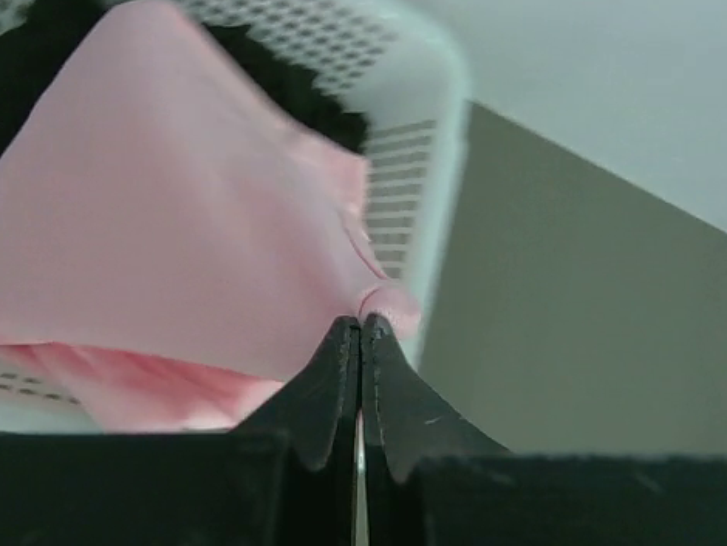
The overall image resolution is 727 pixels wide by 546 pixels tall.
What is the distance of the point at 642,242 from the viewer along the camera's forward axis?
0.552 meters

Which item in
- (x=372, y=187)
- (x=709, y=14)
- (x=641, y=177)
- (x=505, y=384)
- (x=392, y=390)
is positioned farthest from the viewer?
(x=641, y=177)

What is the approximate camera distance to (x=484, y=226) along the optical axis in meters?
0.477

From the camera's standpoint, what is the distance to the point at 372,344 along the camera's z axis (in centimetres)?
12.5

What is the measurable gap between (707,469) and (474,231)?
0.446 m

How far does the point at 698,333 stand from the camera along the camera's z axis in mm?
581

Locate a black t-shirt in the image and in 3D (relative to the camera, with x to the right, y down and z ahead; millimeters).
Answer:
[2,98], at (-185, -89, 302)

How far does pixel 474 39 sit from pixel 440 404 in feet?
1.184

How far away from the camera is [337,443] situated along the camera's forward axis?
7.8cm

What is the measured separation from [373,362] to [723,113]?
401 millimetres

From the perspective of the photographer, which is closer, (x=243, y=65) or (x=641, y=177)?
(x=243, y=65)

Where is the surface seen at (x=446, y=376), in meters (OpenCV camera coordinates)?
(0.062, 0.078, 0.459)

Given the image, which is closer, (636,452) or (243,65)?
(243,65)

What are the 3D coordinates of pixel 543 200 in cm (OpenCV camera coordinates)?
(15.0, -6.1, 50.3)

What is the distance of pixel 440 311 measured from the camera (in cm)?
45.8

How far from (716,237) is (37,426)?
0.605 meters

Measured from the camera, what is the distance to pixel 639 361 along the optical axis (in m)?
0.547

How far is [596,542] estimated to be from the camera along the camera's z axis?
3.1cm
